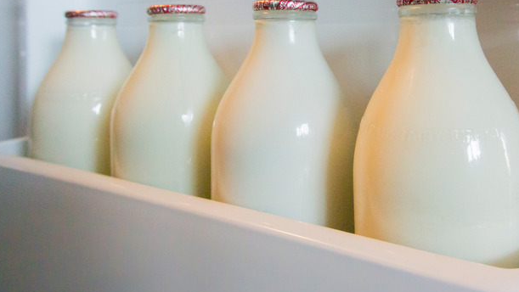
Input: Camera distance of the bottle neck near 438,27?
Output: approx. 0.367 m
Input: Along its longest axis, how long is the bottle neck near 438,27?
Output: approx. 0.036 m
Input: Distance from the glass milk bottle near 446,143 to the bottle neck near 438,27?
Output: approx. 0.056 m
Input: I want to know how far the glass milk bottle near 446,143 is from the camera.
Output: approx. 0.349 m
